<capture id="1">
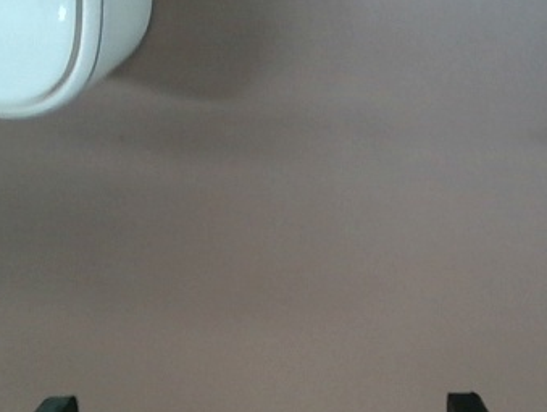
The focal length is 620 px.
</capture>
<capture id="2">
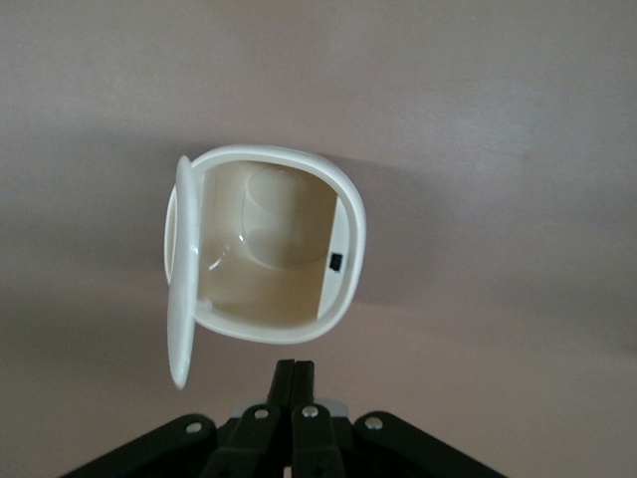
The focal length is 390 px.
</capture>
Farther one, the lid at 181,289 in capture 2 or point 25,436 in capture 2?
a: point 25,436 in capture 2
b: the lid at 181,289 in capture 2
a
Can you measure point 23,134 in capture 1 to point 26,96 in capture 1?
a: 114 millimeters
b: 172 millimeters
b
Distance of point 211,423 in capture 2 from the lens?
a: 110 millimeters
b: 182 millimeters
a
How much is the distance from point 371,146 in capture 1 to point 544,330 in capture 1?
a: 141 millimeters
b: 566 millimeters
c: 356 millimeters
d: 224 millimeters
d
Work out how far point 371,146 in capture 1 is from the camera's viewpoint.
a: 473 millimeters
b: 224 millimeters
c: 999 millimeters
a
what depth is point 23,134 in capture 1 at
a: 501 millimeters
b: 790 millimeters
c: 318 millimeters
a
